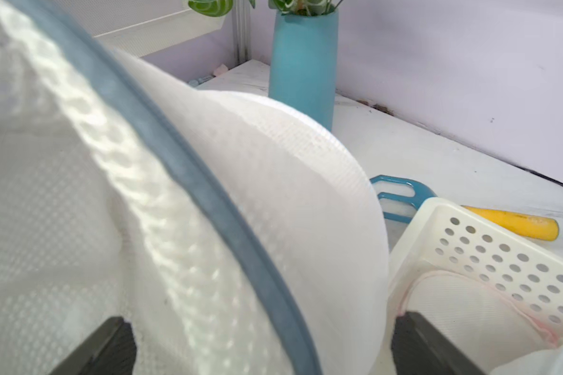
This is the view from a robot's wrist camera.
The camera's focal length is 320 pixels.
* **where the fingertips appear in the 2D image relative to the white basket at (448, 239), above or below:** Below
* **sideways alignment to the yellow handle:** Right 322 millimetres
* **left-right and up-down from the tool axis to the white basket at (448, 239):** Right 196 millimetres, then down 143 millimetres
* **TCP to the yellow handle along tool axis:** 236 millimetres
